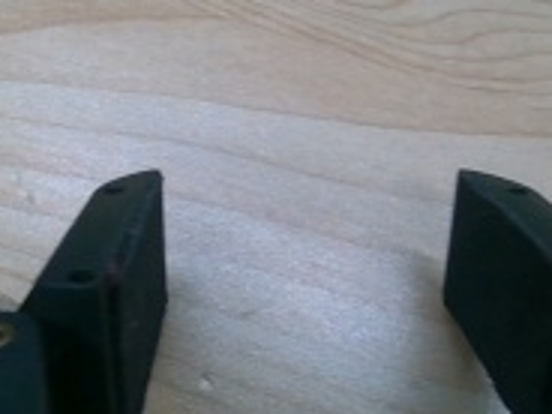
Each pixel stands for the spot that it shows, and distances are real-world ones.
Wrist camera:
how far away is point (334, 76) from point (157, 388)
7.0 cm
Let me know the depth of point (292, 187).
12.1 cm
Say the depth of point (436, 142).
12.6 cm
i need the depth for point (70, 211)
11.7 cm
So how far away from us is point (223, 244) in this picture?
11.5 cm
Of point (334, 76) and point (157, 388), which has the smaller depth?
point (157, 388)
